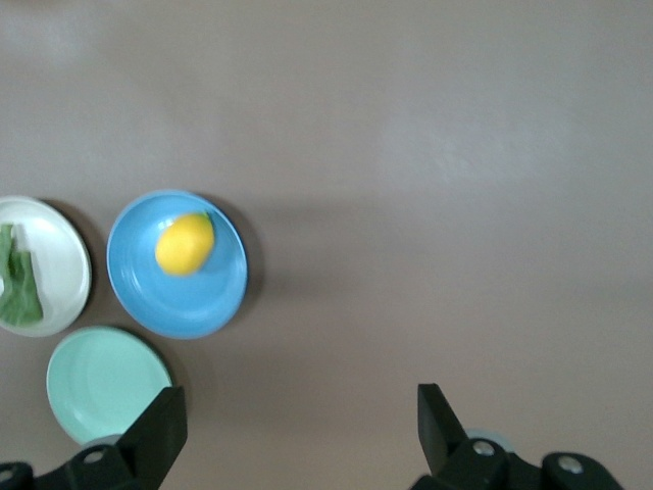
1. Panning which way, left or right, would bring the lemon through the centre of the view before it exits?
Left.
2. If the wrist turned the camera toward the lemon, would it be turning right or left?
Left.
